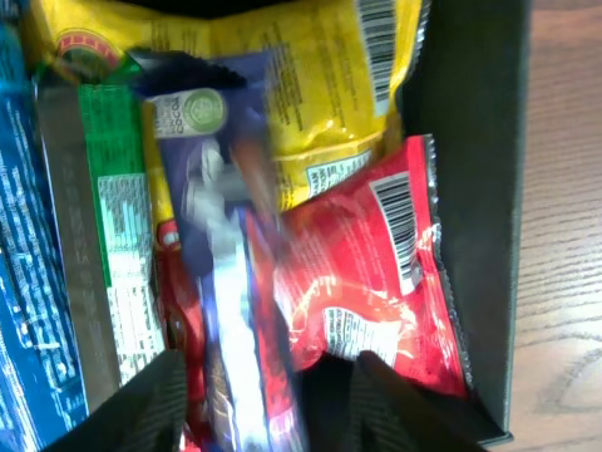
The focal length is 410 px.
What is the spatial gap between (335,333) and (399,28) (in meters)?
0.12

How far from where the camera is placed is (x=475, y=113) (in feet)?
0.47

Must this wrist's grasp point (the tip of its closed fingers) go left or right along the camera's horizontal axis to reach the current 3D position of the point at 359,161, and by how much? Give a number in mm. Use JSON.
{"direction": "right", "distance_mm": 31}

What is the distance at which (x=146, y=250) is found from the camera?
12.1 centimetres

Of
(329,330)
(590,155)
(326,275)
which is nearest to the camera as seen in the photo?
(326,275)

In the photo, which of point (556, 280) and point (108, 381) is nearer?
point (108, 381)

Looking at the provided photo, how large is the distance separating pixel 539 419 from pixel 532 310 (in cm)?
8.1

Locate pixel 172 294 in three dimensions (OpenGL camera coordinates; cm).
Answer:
(-4.5, -2.4, -14.0)

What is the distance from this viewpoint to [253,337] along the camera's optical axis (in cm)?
11.9

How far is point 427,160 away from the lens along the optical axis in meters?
0.17

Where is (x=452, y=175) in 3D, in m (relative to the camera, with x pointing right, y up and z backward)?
(0.058, 0.019, -0.162)

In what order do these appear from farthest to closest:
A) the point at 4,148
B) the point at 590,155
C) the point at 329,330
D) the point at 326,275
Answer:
the point at 590,155 > the point at 329,330 > the point at 326,275 > the point at 4,148

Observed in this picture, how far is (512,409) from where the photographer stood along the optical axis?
0.880ft

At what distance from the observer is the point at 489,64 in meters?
0.13

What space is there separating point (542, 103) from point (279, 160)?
0.15 metres

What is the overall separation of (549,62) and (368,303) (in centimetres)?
16.1

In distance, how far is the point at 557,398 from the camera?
0.27 metres

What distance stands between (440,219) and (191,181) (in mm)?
108

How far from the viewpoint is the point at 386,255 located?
0.15 m

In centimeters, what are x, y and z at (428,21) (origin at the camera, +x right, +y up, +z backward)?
(4.9, 7.9, -16.1)

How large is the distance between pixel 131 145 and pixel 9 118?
1.28 inches

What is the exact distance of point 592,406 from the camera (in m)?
0.28

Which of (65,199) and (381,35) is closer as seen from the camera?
(65,199)

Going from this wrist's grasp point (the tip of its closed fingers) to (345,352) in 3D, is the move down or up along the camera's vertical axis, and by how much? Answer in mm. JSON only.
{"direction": "down", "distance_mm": 19}

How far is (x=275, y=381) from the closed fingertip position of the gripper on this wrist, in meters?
0.03

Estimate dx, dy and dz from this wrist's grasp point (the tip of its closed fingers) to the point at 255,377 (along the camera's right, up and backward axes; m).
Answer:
(-0.005, -0.012, -0.027)
